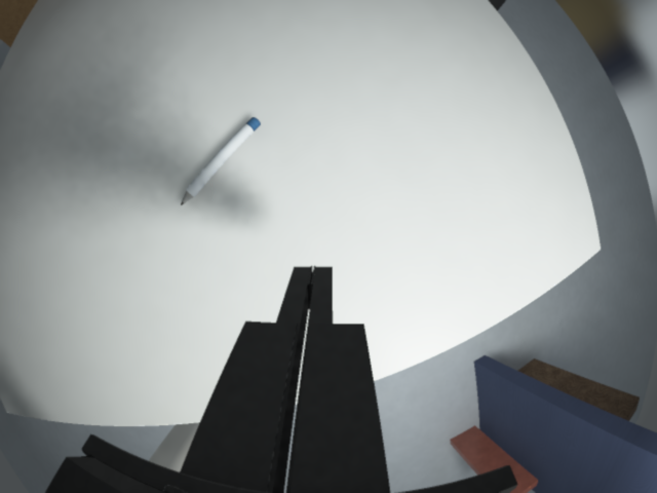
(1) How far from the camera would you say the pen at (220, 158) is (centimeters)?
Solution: 19.5 centimeters, roughly.
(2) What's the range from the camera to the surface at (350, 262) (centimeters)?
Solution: It's about 21.1 centimeters away.
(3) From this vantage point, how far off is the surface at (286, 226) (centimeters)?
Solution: 20.8 centimeters, roughly.
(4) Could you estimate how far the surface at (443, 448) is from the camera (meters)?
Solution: About 1.063 meters from the camera.
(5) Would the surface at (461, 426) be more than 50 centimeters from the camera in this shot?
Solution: yep
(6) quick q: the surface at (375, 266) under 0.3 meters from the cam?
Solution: yep
